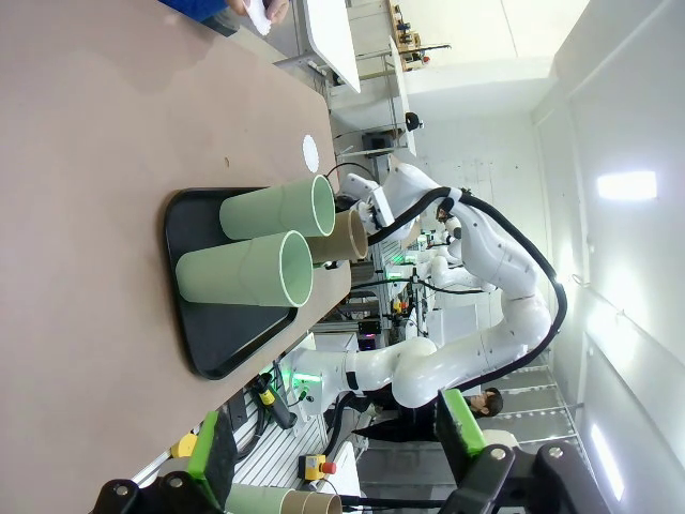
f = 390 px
Identify whichever of the cups at (268, 209) and point (474, 38) lies farther from the camera. Use a full sentence. Out of the cups at (268, 209) and point (474, 38), the one further from the camera is point (474, 38).
Which one is farther, camera-wise: point (666, 311) or point (308, 441)? Use a full sentence. Out of point (666, 311) and point (308, 441), the one further from the camera is point (666, 311).
More than 100 inches between the camera and point (591, 277)? (yes/no) yes
Which has more distance from the camera: point (485, 489) or point (265, 102)? Use a full sentence. Of point (265, 102) and point (485, 489), the more remote from the camera is point (265, 102).
I'd like the distance from the camera to point (301, 434). In inches, please. Use a full sentence. From where the picture was taken, point (301, 434) is about 43 inches away.
Between the cups at (268, 209) and point (265, 102), what's the distance, in inches? Use a full sentence. Measured in 3D, the distance from the cups at (268, 209) to point (265, 102) is 14 inches.
